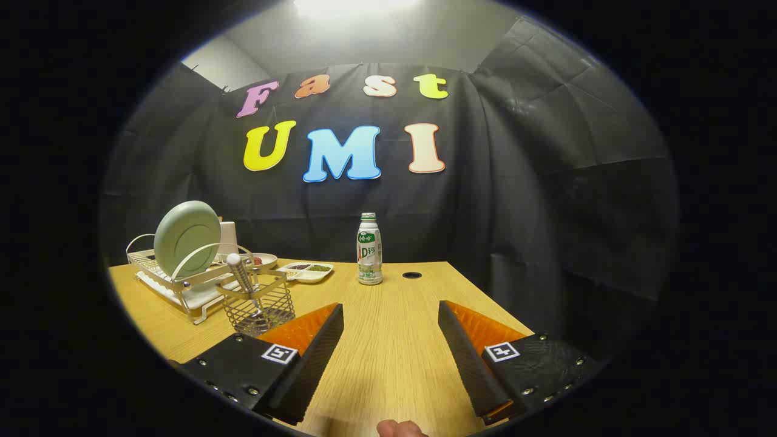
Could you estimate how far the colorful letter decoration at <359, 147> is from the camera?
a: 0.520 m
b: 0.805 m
b: 0.805 m
